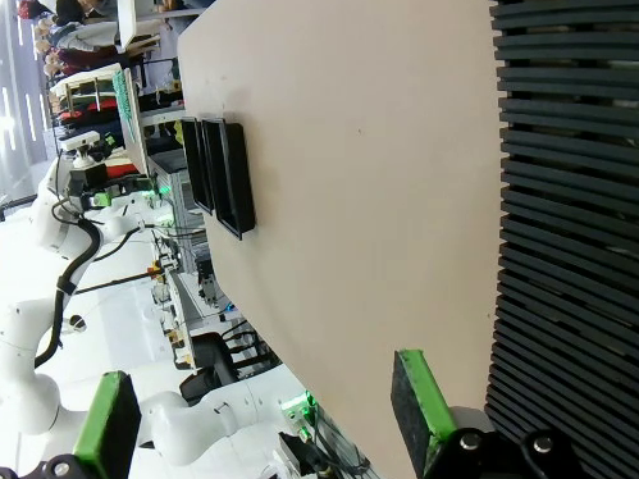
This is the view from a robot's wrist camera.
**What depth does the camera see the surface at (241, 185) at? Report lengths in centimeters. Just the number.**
69.3

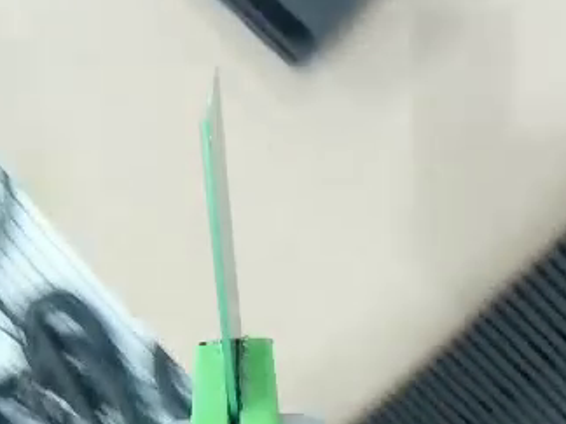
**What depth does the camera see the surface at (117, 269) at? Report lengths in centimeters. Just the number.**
46.9

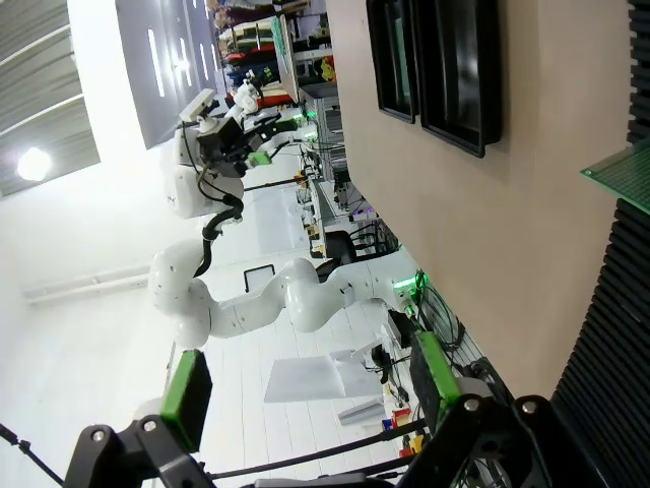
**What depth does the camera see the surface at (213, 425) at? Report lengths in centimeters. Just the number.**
273.2

